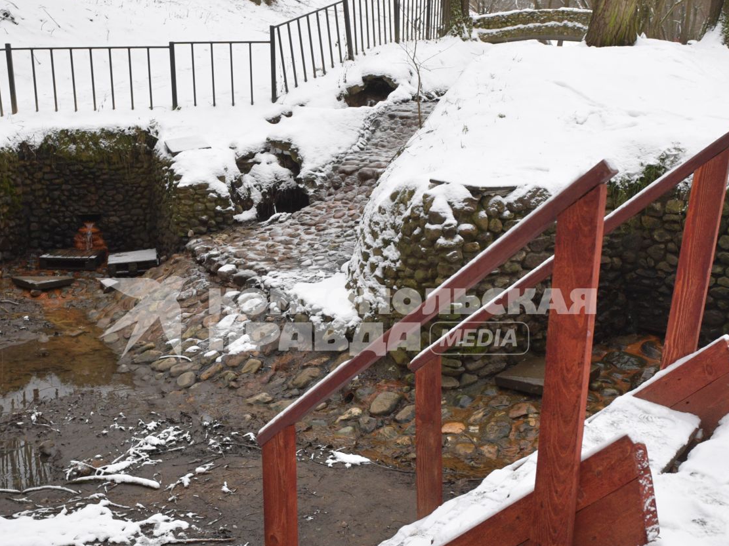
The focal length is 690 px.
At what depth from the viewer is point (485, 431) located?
5192mm

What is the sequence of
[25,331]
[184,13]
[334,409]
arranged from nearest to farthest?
[334,409]
[25,331]
[184,13]

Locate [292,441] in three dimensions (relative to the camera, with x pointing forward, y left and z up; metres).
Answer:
(2.31, 0.25, -0.57)

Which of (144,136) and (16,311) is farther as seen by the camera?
(144,136)

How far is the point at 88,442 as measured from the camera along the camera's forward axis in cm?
539

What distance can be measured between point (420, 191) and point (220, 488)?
3037 mm

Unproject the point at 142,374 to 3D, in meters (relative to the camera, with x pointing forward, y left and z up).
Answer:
(6.71, 2.19, -1.01)

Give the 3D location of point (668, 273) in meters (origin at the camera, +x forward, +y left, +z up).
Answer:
(5.80, -2.50, -0.02)

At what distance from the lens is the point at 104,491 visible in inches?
183

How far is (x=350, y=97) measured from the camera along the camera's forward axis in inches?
438

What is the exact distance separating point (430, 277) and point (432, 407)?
2983mm

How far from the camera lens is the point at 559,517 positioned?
6.03 feet

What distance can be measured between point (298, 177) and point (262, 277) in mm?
2529

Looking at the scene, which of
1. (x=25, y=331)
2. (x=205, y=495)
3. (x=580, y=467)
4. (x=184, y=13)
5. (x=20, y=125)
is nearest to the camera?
(x=580, y=467)

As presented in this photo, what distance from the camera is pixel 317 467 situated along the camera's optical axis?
5021 mm

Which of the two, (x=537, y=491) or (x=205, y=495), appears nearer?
(x=537, y=491)

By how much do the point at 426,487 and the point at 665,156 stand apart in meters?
4.03

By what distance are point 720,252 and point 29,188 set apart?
858 centimetres

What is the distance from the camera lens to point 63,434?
5477mm

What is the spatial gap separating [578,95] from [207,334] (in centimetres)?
445

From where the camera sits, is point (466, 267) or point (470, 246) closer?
point (466, 267)

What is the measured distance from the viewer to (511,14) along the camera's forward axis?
13301 millimetres

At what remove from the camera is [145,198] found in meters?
10.2
